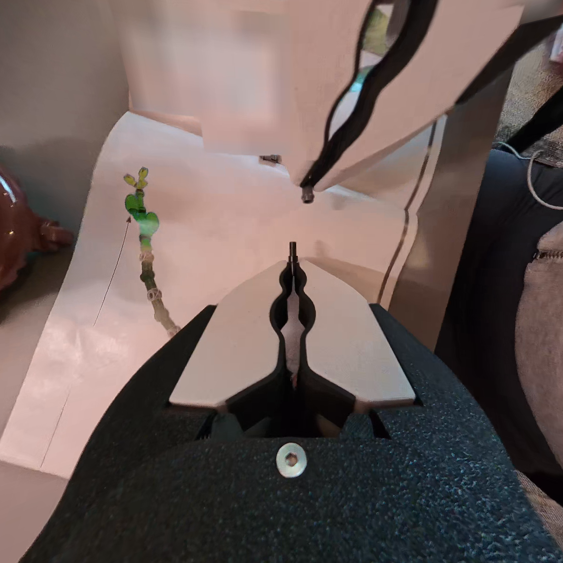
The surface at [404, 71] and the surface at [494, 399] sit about 301 millimeters from each other.
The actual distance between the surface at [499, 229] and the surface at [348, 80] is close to 286 millimeters.
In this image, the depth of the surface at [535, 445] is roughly 239 millimeters.
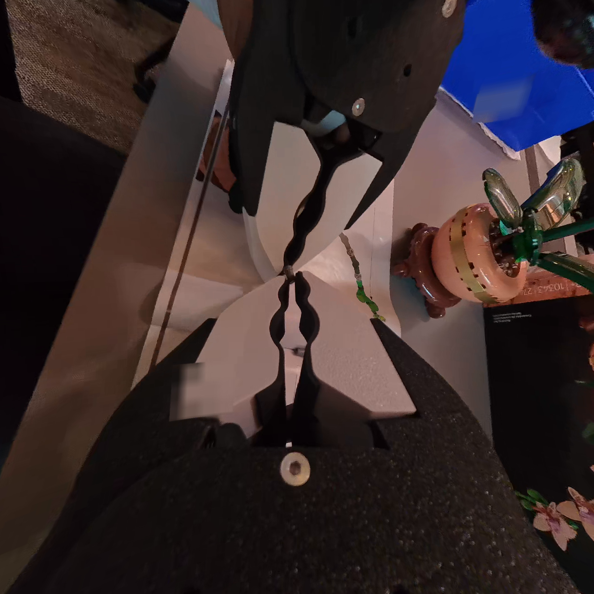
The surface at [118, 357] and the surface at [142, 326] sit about 18 millimeters from each other.
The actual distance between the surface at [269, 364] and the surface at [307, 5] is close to 110 millimeters.
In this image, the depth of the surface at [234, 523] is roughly 43 millimeters.
